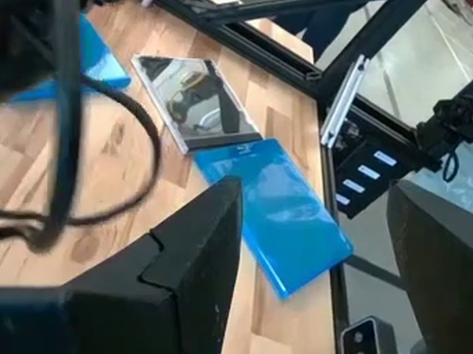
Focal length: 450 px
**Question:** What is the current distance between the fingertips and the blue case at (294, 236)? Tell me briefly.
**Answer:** Right now, the blue case at (294, 236) is 16.3in from the gripper tips.

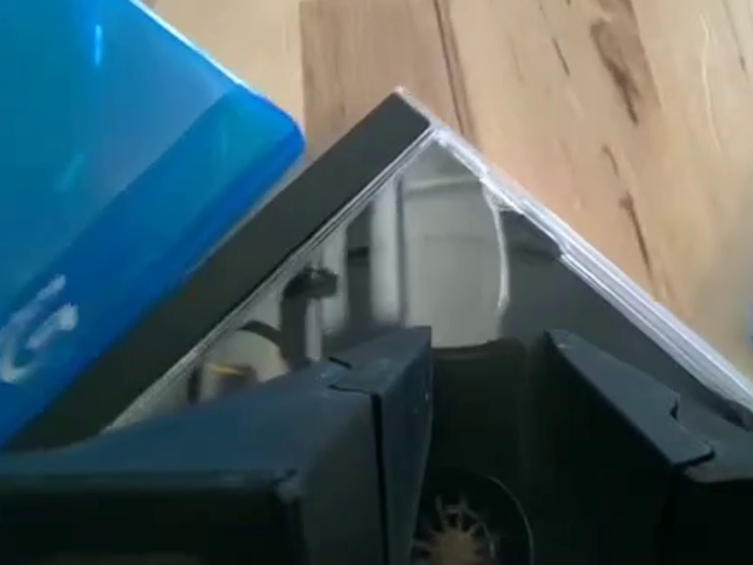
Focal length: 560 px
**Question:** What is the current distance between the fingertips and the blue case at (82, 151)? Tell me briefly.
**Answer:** Right now, the blue case at (82, 151) is 4.1in from the gripper tips.

